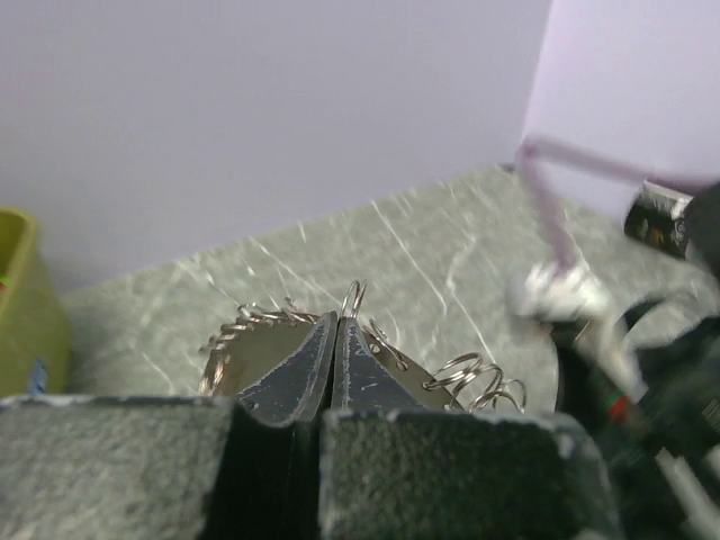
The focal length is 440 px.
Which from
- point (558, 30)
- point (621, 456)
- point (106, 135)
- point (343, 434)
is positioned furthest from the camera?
point (558, 30)

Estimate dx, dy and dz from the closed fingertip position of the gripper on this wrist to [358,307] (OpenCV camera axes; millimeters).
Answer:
(6, 28, 434)

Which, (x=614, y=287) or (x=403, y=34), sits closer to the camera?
(x=614, y=287)

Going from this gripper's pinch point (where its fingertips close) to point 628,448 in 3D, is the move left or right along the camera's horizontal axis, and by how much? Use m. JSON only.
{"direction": "right", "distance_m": 0.135}

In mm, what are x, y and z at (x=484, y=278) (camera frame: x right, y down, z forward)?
(184, 8, 643)

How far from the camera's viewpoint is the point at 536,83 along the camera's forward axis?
0.875m

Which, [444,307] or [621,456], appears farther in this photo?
[444,307]

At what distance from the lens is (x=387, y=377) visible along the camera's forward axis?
3.59 inches

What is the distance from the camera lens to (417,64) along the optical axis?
727 mm

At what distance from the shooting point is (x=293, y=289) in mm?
625

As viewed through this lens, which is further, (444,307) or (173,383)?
(444,307)

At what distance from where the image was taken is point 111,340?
0.544 m

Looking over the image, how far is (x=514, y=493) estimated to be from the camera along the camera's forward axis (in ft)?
0.097

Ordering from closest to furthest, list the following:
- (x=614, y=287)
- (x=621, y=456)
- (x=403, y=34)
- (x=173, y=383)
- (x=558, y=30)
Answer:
(x=621, y=456)
(x=173, y=383)
(x=614, y=287)
(x=403, y=34)
(x=558, y=30)

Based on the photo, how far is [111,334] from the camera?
553 mm

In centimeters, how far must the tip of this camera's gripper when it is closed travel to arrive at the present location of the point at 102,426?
11.8

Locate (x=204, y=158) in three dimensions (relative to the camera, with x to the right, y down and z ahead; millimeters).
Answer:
(-220, -164, 626)

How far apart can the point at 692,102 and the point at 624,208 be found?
196 millimetres

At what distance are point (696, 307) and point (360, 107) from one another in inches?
22.39

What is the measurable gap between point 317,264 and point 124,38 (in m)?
0.373

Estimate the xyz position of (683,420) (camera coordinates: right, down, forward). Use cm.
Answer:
(16.3, 7.4, 21.8)

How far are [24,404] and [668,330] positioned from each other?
67.5 cm

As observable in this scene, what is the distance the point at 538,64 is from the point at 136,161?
75.3 centimetres

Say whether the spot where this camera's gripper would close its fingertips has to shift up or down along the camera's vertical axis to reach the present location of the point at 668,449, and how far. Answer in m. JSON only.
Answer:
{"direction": "down", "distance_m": 0.070}

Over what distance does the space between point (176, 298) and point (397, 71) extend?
1.623 ft

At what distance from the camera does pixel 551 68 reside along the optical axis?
0.836 meters

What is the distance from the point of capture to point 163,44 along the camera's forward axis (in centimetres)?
52.5
